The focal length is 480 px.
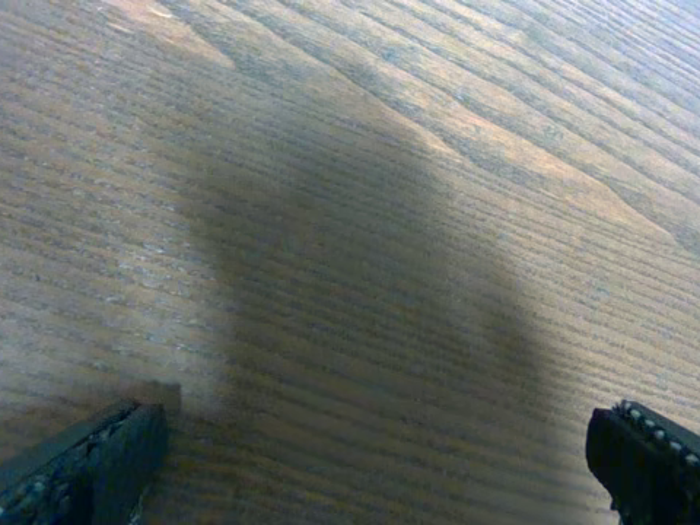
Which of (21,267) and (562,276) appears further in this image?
(562,276)

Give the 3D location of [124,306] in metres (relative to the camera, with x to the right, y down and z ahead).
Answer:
(-0.051, 0.010, 0.110)

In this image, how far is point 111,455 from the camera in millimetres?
78

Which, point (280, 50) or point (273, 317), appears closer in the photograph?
point (273, 317)

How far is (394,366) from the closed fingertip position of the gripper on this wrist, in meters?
0.028

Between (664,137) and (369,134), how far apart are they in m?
0.126

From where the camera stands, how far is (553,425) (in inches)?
5.00

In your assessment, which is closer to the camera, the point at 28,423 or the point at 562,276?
the point at 28,423

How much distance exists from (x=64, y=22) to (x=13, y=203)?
54 millimetres

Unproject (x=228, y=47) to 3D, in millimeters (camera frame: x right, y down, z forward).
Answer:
(-36, -63, 141)

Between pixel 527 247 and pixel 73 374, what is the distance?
0.408 ft

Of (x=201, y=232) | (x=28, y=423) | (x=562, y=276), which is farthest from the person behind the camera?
(x=562, y=276)

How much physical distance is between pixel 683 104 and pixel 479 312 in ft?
0.479

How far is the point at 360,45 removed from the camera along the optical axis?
0.155 metres

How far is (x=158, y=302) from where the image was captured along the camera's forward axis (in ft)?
0.368

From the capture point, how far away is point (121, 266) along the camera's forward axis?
113 millimetres

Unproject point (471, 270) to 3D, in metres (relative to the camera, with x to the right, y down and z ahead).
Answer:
(0.036, 0.002, 0.137)

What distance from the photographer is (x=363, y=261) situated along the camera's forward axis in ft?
0.423

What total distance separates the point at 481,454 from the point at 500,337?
0.105ft

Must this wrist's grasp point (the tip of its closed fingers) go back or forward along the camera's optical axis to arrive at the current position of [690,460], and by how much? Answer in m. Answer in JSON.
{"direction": "back", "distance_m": 0.028}

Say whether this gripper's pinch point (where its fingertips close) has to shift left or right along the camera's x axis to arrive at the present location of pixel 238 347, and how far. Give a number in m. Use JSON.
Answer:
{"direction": "left", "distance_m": 0.031}

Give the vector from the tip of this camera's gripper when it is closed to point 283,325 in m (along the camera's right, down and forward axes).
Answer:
(-0.021, -0.018, 0.023)

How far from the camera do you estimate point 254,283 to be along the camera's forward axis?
0.119m

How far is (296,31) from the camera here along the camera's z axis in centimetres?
15.0

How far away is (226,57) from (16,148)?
5.9 cm

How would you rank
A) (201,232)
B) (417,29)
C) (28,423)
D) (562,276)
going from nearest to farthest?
(28,423)
(201,232)
(562,276)
(417,29)

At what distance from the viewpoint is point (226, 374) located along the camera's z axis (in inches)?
4.36
